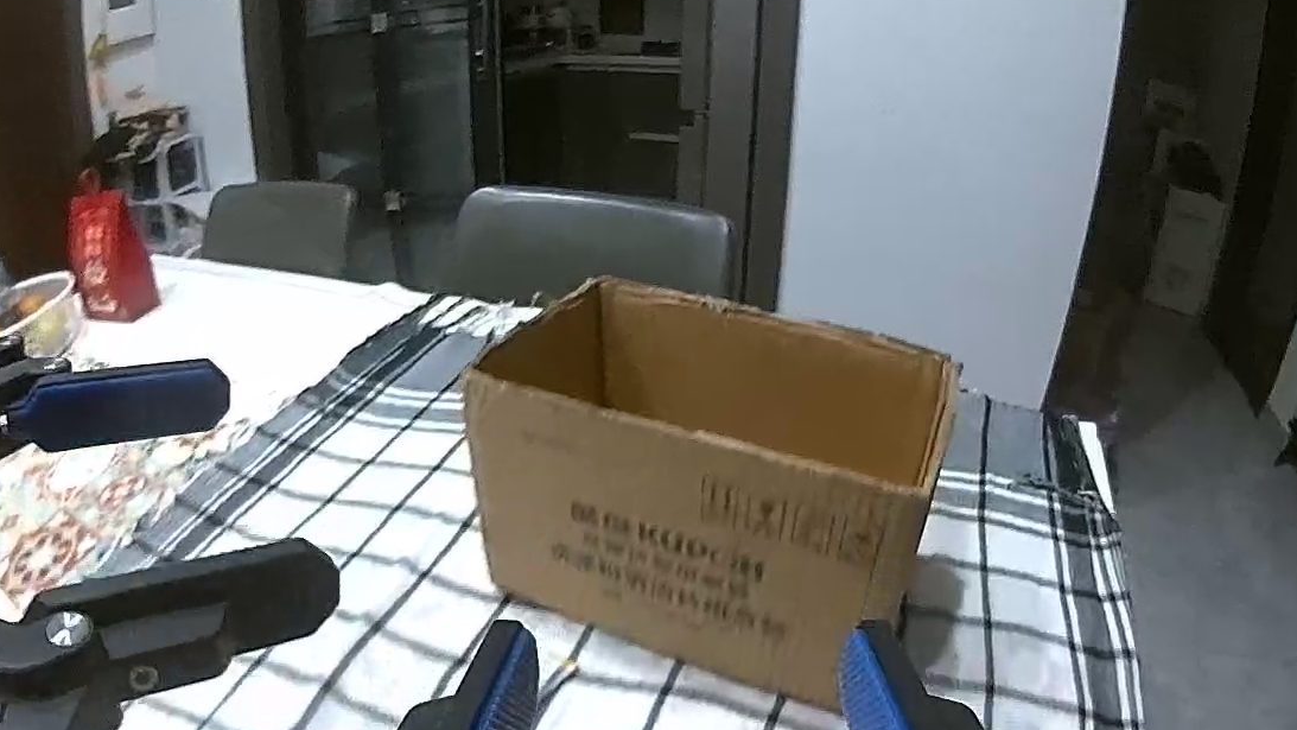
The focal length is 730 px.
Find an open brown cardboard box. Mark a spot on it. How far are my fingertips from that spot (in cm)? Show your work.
Where the fingertips would meet: pixel (695, 641), depth: about 12.9 cm
Open brown cardboard box: pixel (692, 525), depth: about 33.6 cm
Ahead = object depth - fingertip depth = 33.6 - 12.9 = 20.7 cm
Right of the fingertips: about 0.0 cm
Down from the fingertips: about 0.3 cm
Distance = sqrt(ahead^2 + right^2 + down^2) = sqrt(20.7^2 + 0.0^2 + 0.3^2) = 20.7 cm
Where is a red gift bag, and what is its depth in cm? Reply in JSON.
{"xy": [110, 258], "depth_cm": 73.9}
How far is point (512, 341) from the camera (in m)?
0.391
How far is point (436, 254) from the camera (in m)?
1.894
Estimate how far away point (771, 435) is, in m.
0.466
